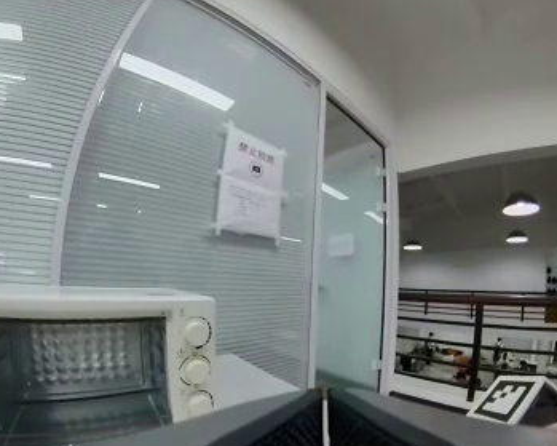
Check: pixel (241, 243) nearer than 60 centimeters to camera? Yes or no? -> No
